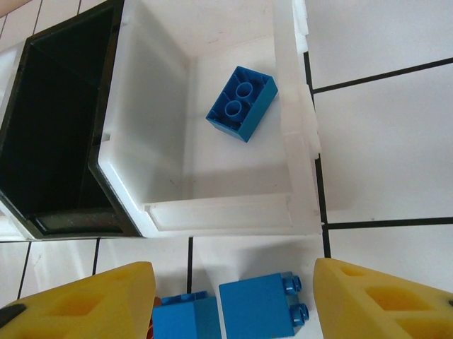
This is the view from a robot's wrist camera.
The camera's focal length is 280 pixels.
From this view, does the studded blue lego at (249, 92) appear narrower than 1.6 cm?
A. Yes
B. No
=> B
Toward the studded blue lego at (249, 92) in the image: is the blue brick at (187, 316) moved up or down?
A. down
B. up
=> B
